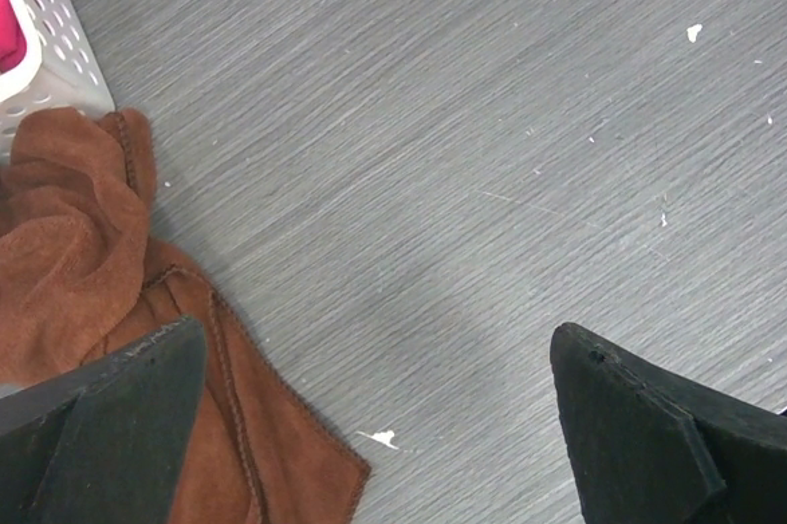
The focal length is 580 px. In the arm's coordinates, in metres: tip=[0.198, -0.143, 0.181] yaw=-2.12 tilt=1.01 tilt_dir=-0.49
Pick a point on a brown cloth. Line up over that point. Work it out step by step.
Brown cloth: pixel (20, 278)
Spot straight below the gripper: (406, 332)
Offset right in the image: about -0.179 m
Offset up in the image: about 0.024 m
Image right, in the arm's axes = (cos(yaw), sin(yaw)) = (cos(-2.12), sin(-2.12)) = (-0.522, -0.853)
Image up, in the arm's axes = (-sin(yaw), cos(yaw)) = (0.853, -0.522)
Move = offset right * image right + offset up * image up = -0.179 * (-0.522, -0.853) + 0.024 * (0.853, -0.522) = (0.114, 0.140) m
New position = tip + move = (0.198, -0.143) + (0.114, 0.140) = (0.312, -0.003) m
Length of the move = sqrt(0.114^2 + 0.140^2) = 0.181 m
Lined up already (within 0.02 m)? 0.181 >= 0.02, so no
